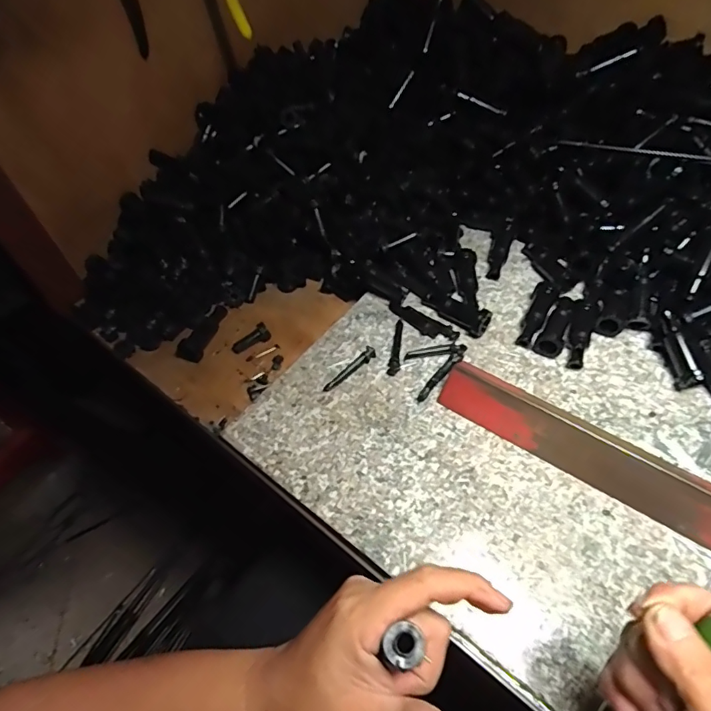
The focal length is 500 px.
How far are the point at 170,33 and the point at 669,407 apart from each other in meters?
0.559

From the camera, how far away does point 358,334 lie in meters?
0.469

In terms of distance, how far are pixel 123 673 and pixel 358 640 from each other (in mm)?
158

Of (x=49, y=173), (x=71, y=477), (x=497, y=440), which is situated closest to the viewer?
(x=497, y=440)

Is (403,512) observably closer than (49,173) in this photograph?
Yes

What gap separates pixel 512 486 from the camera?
0.374 meters

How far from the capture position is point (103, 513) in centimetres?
123.7

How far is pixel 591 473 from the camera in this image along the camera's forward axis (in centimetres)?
37.2

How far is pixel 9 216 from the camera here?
1.583 feet

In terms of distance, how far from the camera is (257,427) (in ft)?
1.360

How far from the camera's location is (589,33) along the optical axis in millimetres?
585

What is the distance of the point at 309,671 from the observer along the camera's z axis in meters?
0.222

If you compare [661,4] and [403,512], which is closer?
[403,512]

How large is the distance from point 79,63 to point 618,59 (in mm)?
524

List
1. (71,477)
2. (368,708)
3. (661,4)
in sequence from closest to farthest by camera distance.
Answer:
(368,708) < (661,4) < (71,477)

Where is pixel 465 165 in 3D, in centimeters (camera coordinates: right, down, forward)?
(12.2, -21.1, 55.8)

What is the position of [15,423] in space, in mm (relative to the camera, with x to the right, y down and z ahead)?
(-821, 165, 1188)

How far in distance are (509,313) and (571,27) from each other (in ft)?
1.259

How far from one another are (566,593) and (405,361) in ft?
0.708

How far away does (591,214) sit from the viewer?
50.8 centimetres

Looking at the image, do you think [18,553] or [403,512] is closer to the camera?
[403,512]

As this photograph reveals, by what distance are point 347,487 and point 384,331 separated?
0.158 meters

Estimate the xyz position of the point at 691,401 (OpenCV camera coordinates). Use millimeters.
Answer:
(278, 39, 411)
